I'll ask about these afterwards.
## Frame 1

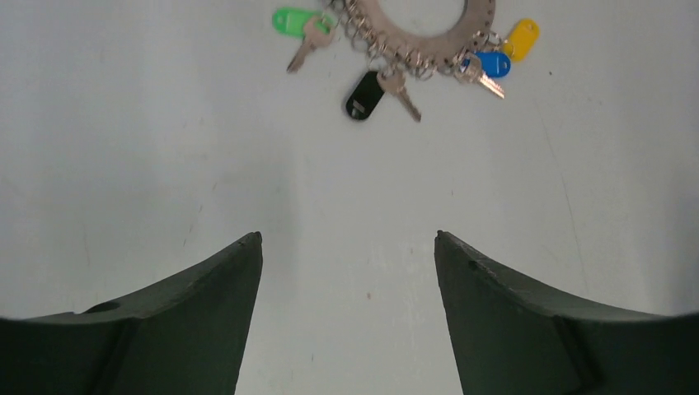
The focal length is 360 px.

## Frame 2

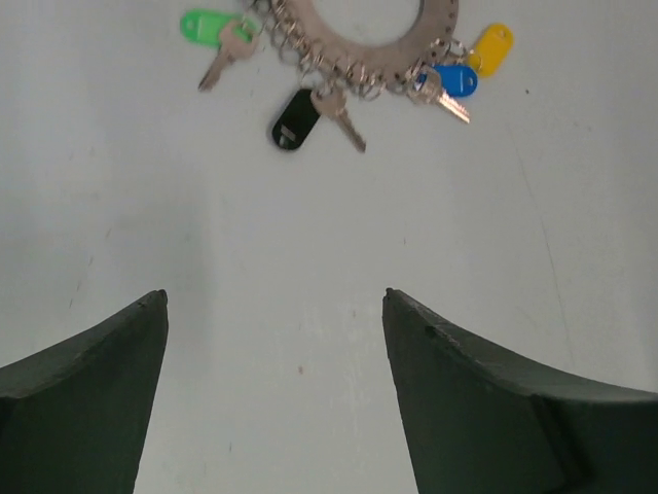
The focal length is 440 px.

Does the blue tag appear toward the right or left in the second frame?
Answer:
right
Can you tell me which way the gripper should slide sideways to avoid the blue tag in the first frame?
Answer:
left
